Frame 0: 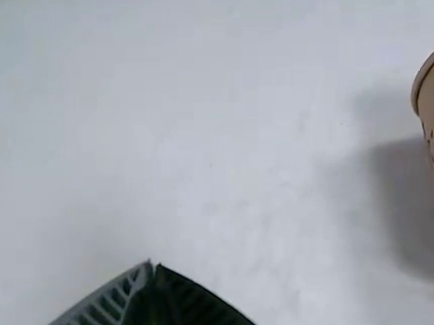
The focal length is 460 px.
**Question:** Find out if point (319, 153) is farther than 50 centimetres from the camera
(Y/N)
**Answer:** N

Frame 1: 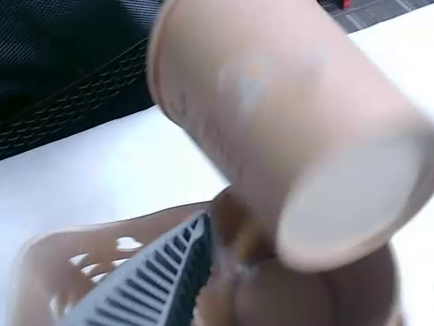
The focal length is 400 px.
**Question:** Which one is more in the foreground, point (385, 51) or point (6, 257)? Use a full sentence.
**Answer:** Of point (385, 51) and point (6, 257), the shallower in depth is point (6, 257).

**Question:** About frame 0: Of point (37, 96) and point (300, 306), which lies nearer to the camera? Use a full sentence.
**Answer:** Comparing point (37, 96) and point (300, 306), the smaller distance from the camera belongs to point (300, 306).

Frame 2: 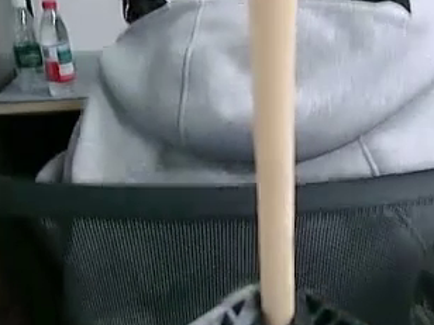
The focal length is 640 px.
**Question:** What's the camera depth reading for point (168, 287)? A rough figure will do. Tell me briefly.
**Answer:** Measured from the camera, point (168, 287) is 54 centimetres away.

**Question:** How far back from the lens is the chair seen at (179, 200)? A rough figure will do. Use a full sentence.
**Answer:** The camera's distance to the chair seen at (179, 200) comes out to 49 centimetres.

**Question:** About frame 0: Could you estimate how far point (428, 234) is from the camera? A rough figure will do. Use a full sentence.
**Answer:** Relative to the camera, point (428, 234) sits at a depth of 19 centimetres.

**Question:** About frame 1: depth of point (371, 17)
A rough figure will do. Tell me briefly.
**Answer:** The z-distance from the camera to point (371, 17) is 130 centimetres.

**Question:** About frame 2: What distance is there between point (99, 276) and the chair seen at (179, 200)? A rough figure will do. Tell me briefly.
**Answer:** Straight-line distance, point (99, 276) to the chair seen at (179, 200): 11 centimetres.

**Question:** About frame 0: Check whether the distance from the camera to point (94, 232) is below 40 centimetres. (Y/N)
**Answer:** Y

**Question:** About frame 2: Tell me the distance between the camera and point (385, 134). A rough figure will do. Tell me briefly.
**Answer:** The photo places point (385, 134) at a depth of 57 centimetres.

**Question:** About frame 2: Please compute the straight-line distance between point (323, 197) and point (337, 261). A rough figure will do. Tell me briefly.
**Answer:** Going straight from point (323, 197) to point (337, 261) covers 8 centimetres.

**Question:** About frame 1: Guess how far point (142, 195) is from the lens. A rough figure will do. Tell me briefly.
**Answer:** Along the camera's viewing axis, point (142, 195) is 30 centimetres out.

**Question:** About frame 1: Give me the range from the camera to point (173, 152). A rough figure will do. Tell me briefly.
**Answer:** Along the camera's viewing axis, point (173, 152) is 32 centimetres out.

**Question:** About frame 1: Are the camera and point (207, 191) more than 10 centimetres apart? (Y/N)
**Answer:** Y

